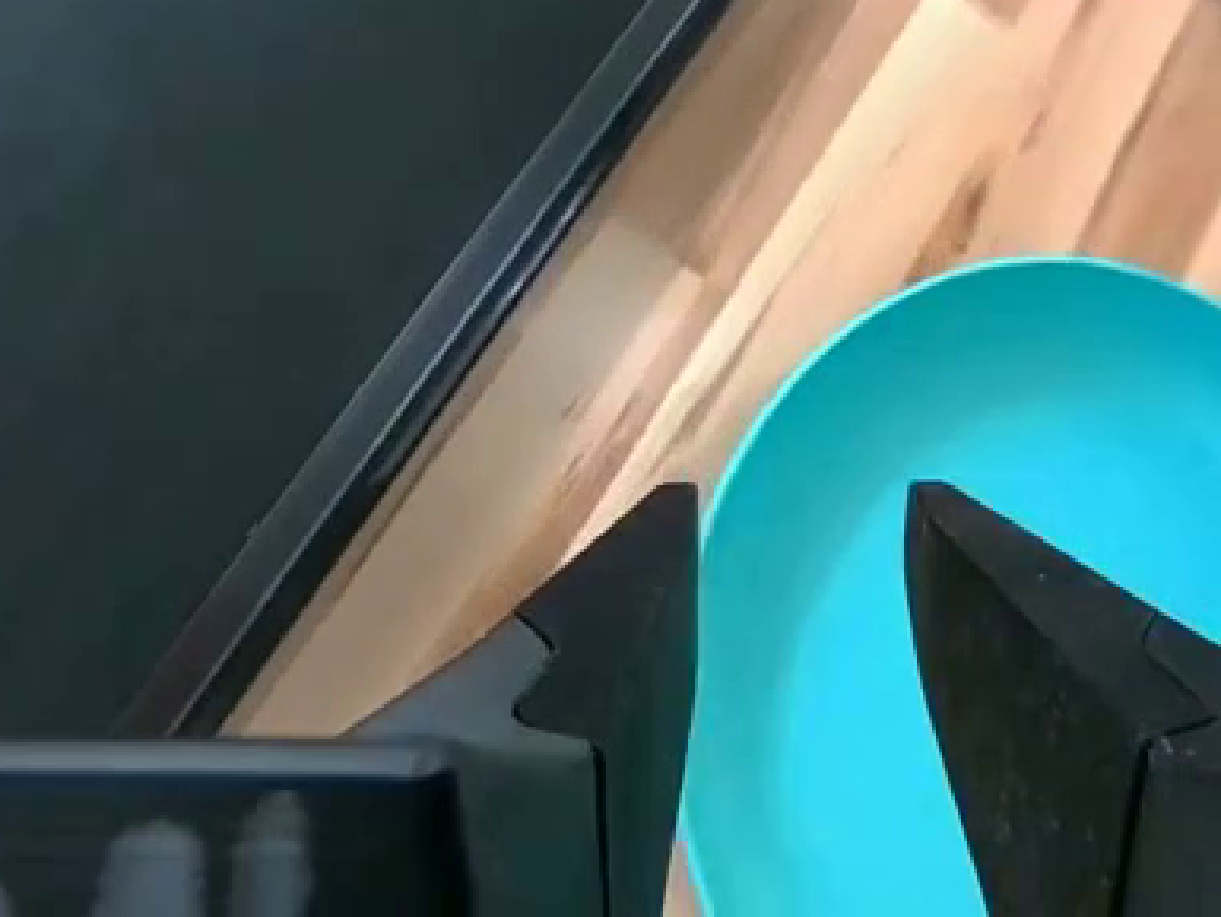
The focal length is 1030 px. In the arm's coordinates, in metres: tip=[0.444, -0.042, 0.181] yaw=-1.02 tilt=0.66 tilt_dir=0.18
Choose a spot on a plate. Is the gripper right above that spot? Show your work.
Plate: at (1054, 382)
Spot straight below the gripper: (577, 591)
Error right in the image ≈ 0.151 m
Error up in the image ≈ 0.067 m
Image right, in the arm's axes = (cos(yaw), sin(yaw)) = (cos(-1.02), sin(-1.02)) = (0.523, -0.852)
Image up, in the arm's axes = (-sin(yaw), cos(yaw)) = (0.852, 0.523)
Move = error right * image right + error up * image up = 0.151 * (0.523, -0.852) + 0.067 * (0.852, 0.523) = (0.136, -0.094) m
Goal = tip + move = (0.444, -0.042) + (0.136, -0.094) = (0.580, -0.136) m
Length of the move = sqrt(0.136^2 + (-0.094)^2) = 0.165 m
Lined up (within 0.02 m)? 0.165 >= 0.02, so no
